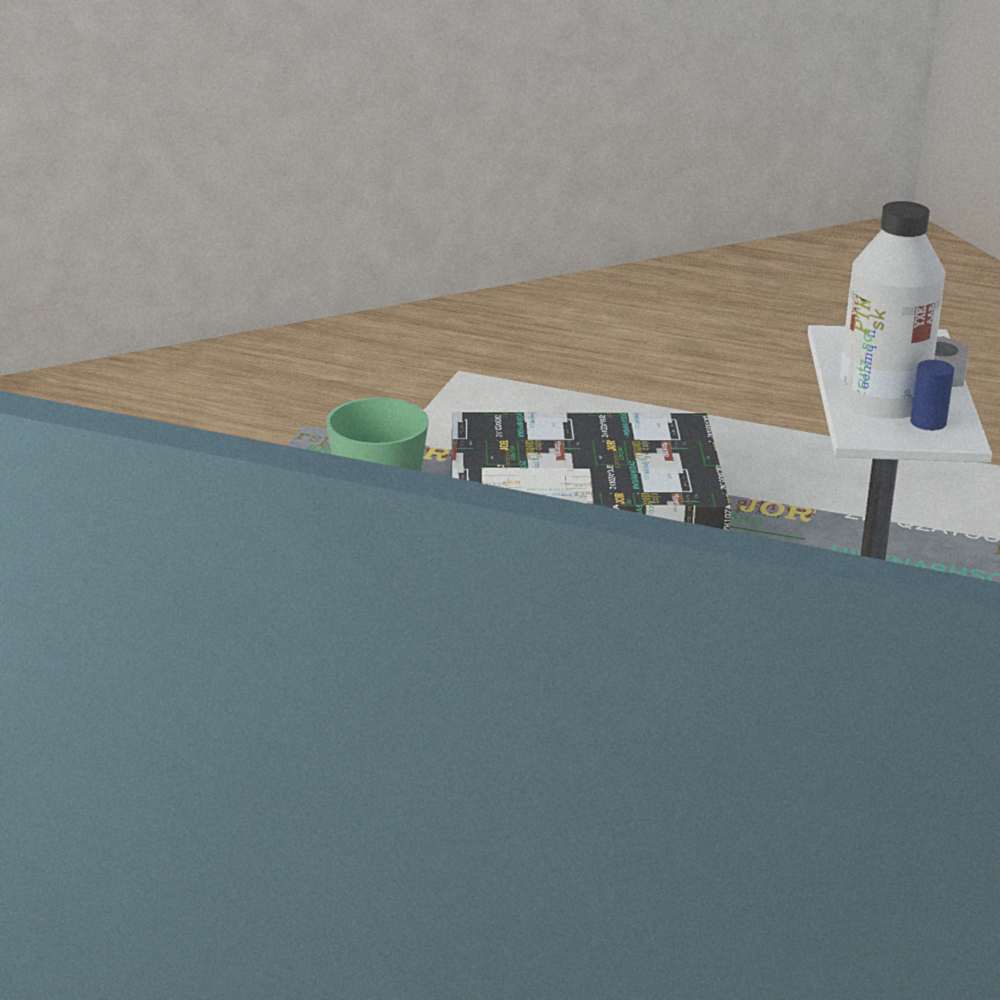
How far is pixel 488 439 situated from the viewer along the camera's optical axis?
1.67 m

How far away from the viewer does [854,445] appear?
130.6 centimetres

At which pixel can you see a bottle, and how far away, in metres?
[891,314], 1.304 metres

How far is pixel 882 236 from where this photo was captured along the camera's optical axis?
1.30 meters

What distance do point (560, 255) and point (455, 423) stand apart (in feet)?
8.97

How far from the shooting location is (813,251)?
455.4 cm

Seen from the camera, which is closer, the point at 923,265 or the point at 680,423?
the point at 923,265

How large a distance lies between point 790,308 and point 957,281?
418mm

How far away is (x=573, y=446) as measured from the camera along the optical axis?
166.6 cm

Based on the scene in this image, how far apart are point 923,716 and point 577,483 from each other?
1.661 feet

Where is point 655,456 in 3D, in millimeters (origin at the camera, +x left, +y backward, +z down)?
(-127, -1654, -36)

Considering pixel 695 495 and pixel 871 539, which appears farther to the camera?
pixel 695 495

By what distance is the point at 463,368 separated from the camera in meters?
3.99

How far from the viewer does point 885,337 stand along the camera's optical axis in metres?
1.31

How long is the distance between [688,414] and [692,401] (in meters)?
2.18

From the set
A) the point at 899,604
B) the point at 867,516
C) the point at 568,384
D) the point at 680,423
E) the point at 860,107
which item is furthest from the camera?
the point at 860,107

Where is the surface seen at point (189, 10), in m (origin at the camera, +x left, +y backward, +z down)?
(0.579, -3.764, -0.912)

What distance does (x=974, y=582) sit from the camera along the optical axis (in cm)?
81.0
